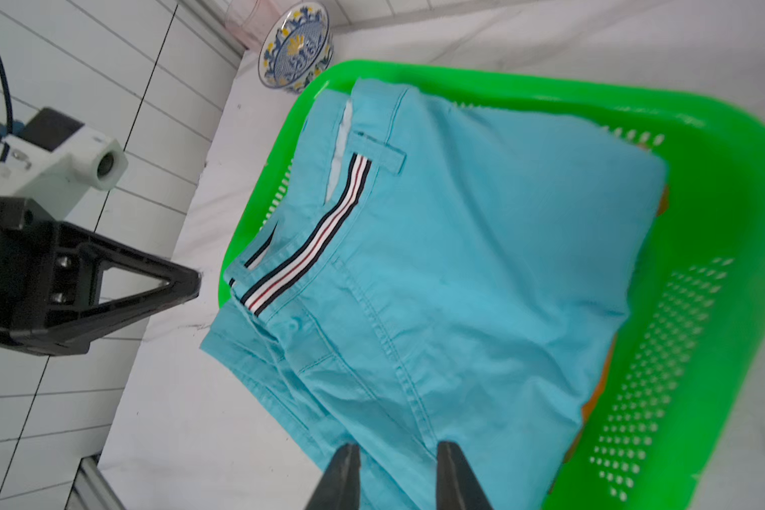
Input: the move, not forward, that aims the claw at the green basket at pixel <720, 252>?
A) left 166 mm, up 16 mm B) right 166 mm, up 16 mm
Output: B
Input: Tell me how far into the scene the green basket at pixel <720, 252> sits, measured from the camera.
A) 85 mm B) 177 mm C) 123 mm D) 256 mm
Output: B
